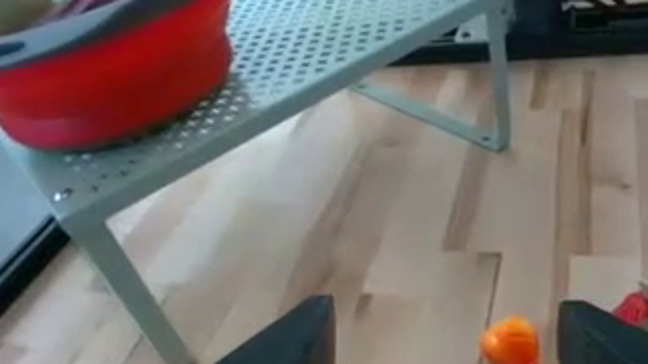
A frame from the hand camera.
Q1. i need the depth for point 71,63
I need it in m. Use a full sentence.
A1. In camera coordinates, point 71,63 has a depth of 0.314 m.

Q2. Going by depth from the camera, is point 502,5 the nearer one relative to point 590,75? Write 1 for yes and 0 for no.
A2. 1

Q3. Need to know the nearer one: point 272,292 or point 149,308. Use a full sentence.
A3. Comparing point 272,292 and point 149,308, the smaller distance from the camera belongs to point 149,308.

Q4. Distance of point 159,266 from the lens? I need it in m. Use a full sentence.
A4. The camera sees point 159,266 at a depth of 0.508 m.

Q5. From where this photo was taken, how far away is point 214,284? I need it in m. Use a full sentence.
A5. The distance from the camera to point 214,284 is 0.474 m.

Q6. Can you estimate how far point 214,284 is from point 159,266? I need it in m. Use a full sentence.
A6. Point 159,266 and point 214,284 are 0.058 m apart.

